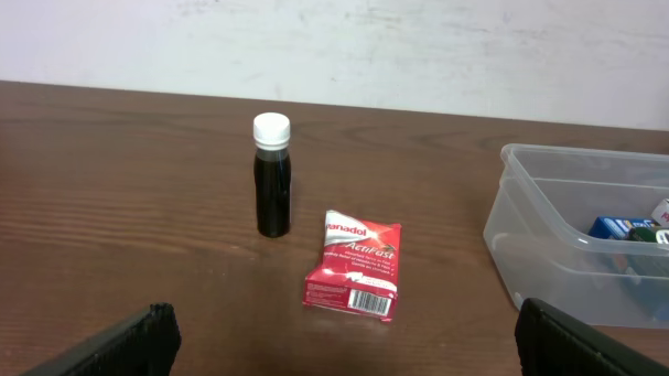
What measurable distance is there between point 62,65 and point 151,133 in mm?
234

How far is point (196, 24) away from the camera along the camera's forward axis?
1.750ft

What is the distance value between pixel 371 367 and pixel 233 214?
0.655 ft

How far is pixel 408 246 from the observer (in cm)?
34.7

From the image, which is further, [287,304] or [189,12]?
[189,12]

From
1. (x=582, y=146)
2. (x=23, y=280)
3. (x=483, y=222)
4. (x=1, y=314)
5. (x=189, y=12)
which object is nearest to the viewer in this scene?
(x=1, y=314)

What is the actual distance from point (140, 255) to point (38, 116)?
34.4 cm

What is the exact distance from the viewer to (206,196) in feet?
1.258

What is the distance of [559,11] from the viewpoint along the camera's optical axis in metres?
0.526

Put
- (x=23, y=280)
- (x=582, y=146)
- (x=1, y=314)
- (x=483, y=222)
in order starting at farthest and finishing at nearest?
(x=582, y=146)
(x=483, y=222)
(x=23, y=280)
(x=1, y=314)

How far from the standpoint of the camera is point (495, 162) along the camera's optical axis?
49.6 cm

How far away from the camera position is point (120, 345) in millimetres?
73

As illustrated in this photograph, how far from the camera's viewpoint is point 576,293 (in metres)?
0.263

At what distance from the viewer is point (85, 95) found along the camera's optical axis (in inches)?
22.14

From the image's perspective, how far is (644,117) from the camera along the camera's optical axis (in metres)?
0.625

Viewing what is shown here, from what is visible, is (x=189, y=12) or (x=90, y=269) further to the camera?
(x=189, y=12)

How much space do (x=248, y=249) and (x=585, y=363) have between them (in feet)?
0.950

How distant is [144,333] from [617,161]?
1.295ft

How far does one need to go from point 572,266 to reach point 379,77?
1.373 ft

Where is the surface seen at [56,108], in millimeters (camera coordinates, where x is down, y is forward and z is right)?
(-115, 520, -403)

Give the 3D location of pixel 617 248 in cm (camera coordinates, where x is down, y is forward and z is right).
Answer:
(3.9, 22.4, 18.2)

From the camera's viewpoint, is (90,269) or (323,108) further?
(323,108)

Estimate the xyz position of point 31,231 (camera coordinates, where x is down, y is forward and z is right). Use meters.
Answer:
(0.039, 0.323, -0.274)
